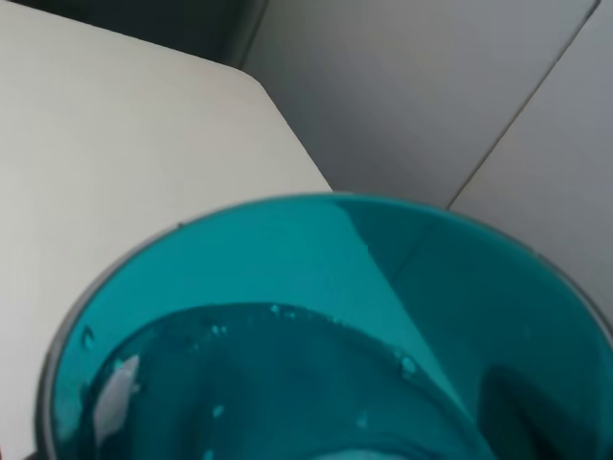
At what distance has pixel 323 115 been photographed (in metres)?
0.649

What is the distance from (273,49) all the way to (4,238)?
463 mm

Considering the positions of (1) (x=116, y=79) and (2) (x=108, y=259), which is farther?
(1) (x=116, y=79)

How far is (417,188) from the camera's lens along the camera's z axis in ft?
1.859

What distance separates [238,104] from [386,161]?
0.518 feet

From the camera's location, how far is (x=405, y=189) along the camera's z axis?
1.891 feet

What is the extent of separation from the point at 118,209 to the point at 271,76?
38.8cm

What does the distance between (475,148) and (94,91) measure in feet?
1.045

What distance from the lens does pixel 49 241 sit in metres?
0.318

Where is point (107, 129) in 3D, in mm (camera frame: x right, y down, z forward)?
(-143, -73, 420)

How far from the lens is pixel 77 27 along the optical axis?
0.513 meters

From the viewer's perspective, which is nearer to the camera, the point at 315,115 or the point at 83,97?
the point at 83,97

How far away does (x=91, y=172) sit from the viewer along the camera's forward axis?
14.87 inches

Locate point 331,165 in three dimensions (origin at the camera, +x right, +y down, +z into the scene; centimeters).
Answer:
(2.6, -7.4, 64.8)

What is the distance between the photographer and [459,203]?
1.738ft

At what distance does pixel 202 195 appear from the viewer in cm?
41.2

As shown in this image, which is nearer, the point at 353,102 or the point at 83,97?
the point at 83,97
